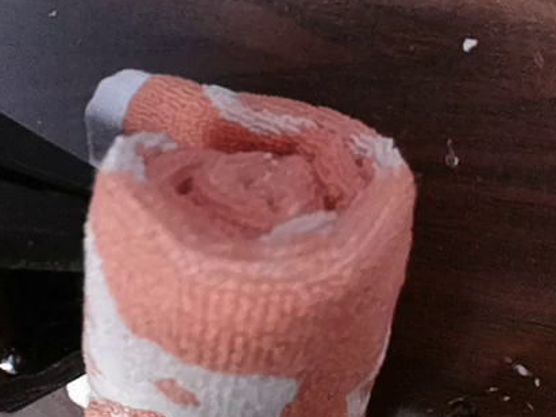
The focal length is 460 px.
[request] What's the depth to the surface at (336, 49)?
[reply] 4.1 in, roughly.
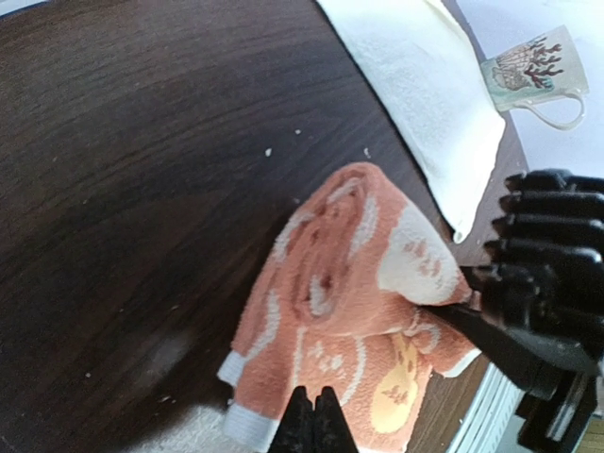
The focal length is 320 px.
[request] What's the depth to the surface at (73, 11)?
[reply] 3.3 in, roughly.
